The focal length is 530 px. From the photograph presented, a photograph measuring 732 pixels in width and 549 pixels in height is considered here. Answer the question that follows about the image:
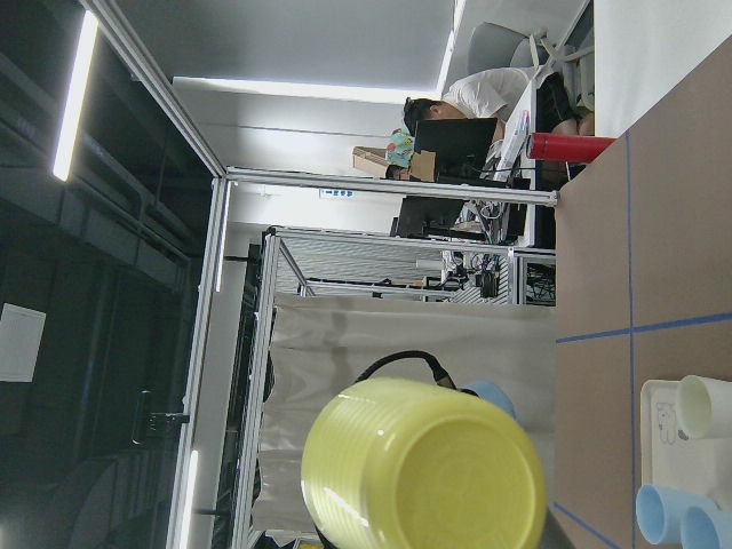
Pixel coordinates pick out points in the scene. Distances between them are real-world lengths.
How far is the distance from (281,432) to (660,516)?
1.400 m

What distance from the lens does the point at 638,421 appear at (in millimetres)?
934

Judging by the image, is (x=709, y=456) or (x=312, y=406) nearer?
(x=709, y=456)

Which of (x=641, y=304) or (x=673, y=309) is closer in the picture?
(x=673, y=309)

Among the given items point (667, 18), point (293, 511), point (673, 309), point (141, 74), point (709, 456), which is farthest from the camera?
point (293, 511)

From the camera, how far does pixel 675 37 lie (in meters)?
1.089

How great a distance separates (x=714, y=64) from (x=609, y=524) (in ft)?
2.714

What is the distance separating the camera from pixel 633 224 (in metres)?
1.005

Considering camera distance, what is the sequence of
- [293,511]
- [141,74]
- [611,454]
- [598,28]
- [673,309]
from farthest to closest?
1. [293,511]
2. [598,28]
3. [611,454]
4. [141,74]
5. [673,309]

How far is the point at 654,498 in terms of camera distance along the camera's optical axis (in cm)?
72.6

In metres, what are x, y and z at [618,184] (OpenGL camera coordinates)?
(0.514, 0.181, -1.083)

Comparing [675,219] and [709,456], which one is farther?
[675,219]

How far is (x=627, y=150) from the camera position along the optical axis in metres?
1.055

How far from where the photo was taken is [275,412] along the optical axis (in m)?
1.915

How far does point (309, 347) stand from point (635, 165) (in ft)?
4.239

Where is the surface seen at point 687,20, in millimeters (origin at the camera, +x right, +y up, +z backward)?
(638, 504, -1047)

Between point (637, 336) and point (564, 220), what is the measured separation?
19.23 inches

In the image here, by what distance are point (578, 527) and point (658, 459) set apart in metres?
0.385

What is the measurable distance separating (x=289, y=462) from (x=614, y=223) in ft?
4.463

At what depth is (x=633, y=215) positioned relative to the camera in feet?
3.306

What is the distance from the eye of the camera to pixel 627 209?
3.398 ft

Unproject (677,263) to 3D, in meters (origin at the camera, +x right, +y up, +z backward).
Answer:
(0.499, 0.015, -0.850)

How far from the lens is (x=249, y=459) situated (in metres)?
1.881
